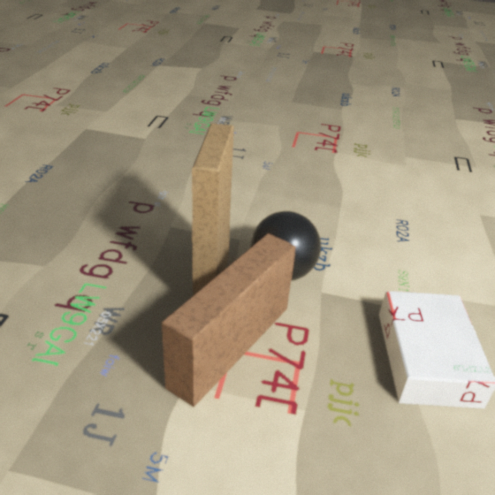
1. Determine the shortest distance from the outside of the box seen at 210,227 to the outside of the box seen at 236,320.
about 1.3 cm
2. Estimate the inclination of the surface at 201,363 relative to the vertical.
about 0 deg
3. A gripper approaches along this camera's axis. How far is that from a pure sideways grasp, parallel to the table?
about 37 deg
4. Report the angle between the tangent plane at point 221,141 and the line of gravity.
about 89 deg
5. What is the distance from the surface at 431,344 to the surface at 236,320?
about 10.0 cm
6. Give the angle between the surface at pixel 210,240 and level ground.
about 90 deg
